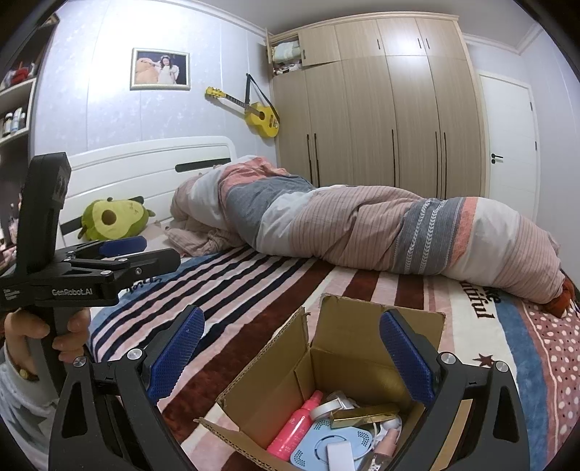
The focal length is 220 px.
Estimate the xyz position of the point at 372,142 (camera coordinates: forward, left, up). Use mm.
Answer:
(1795, -767, 963)

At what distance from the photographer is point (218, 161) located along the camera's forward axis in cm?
154.4

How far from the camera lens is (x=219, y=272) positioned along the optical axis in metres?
0.736

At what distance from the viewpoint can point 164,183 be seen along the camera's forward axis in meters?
1.173

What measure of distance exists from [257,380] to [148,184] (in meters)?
1.295

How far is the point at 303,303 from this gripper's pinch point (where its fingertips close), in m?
0.416

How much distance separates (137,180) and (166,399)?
1.169m

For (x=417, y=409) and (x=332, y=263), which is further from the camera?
(x=332, y=263)

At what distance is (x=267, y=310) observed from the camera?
0.517 metres

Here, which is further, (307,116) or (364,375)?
(307,116)

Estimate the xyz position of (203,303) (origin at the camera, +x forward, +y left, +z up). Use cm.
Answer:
(57.0, 23.7, -15.3)

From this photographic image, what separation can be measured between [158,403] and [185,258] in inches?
26.47

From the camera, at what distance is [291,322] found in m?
0.211

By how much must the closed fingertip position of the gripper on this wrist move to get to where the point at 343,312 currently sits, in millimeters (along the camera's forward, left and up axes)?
(114, -61, -38)

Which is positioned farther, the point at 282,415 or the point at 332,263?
the point at 332,263

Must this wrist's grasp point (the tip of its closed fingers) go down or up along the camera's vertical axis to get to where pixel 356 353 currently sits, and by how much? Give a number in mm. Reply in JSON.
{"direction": "down", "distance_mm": 84}

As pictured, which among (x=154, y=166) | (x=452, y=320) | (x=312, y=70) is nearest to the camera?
(x=452, y=320)

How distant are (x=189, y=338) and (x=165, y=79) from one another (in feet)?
5.790

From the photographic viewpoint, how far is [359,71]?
154.1 cm

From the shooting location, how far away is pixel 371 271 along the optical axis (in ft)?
2.102

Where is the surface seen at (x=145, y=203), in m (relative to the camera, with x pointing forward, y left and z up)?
(1.071, 0.825, 0.249)

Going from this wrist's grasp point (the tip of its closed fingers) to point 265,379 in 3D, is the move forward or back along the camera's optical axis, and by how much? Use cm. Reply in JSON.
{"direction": "forward", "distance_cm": 5.3}

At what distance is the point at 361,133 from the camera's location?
1812 mm

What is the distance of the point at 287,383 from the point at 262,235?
1.843 feet

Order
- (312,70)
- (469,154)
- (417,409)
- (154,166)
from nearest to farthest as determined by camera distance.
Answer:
(417,409) → (154,166) → (469,154) → (312,70)

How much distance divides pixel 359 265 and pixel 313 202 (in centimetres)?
23.8

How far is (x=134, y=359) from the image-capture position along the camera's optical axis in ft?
0.213
